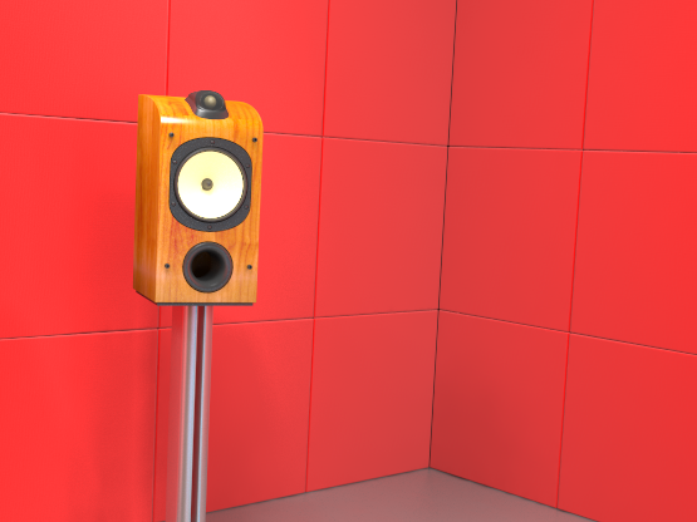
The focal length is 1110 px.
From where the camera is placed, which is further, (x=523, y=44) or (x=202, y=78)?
(x=523, y=44)

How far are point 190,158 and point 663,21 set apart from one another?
1.35 metres

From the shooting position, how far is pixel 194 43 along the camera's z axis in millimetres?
2751

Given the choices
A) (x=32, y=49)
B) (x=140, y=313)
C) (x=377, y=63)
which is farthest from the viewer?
(x=377, y=63)

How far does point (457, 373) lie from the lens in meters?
3.37

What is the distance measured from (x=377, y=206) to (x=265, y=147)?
44 cm

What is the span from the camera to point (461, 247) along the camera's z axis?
132 inches

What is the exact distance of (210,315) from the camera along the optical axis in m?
2.24

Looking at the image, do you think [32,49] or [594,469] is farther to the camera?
[594,469]

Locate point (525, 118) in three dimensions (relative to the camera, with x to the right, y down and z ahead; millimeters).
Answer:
(501, -403, 3158)

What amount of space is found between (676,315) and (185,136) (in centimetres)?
137

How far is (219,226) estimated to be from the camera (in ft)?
7.14

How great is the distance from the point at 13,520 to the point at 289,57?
1.35m

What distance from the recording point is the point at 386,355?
329 centimetres

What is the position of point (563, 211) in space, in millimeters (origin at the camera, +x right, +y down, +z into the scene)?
(591, -136, 3064)

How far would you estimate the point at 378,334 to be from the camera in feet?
10.7

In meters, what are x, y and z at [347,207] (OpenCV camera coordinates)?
(0.00, -0.15, 3.14)

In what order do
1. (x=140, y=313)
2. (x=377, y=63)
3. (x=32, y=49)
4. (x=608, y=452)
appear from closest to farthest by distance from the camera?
1. (x=32, y=49)
2. (x=140, y=313)
3. (x=608, y=452)
4. (x=377, y=63)

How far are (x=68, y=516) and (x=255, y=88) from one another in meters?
1.16

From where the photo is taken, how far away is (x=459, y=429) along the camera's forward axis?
337cm

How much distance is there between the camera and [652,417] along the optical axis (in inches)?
113

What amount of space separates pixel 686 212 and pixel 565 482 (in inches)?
32.6
